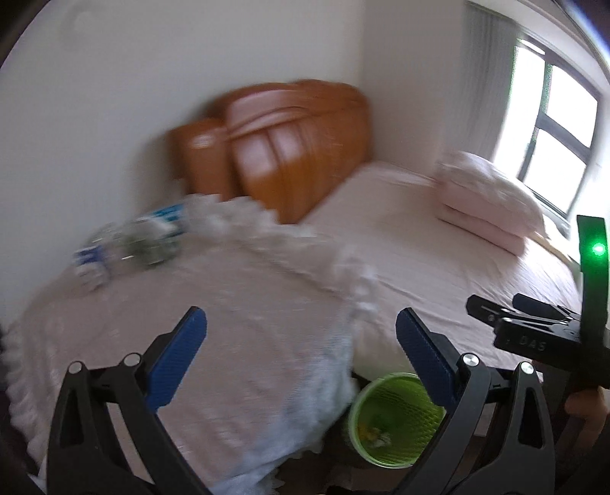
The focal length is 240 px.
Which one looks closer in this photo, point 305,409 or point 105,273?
point 305,409

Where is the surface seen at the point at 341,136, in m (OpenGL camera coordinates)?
(0.218, 0.597, -1.142)

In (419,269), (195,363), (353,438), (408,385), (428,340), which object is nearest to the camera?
(428,340)

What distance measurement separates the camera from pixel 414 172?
1.588m

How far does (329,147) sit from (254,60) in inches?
21.53

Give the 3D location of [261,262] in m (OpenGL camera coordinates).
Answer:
(-0.067, -0.024, -0.403)

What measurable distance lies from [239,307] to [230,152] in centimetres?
48.2

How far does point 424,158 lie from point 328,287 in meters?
1.656

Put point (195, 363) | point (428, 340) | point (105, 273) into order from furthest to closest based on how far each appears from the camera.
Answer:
point (105, 273)
point (195, 363)
point (428, 340)

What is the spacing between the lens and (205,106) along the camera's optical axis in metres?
0.590

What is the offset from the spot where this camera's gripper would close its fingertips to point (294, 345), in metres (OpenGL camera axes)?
(-0.008, -0.095, -0.162)

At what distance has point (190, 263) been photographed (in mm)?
400

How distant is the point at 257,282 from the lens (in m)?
0.372

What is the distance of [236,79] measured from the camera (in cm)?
63.2

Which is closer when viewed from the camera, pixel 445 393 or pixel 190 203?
pixel 445 393

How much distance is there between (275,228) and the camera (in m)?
0.453

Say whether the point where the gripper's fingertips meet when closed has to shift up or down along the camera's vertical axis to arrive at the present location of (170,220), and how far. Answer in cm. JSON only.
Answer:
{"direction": "up", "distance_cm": 9.3}

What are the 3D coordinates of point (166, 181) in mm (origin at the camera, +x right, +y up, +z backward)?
(-392, 193, -587)

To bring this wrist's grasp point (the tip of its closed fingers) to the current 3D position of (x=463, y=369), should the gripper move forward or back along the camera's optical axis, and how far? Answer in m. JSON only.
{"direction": "back", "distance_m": 0.070}

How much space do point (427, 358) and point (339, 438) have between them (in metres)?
0.839

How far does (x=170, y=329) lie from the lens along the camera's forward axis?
298mm

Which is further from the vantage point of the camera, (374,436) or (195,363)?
(374,436)

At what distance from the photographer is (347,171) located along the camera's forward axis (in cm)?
134.3

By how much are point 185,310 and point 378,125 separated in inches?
70.22

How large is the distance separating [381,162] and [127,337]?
1.827m

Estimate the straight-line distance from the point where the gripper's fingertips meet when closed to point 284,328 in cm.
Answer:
19.9

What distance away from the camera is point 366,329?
2.174ft
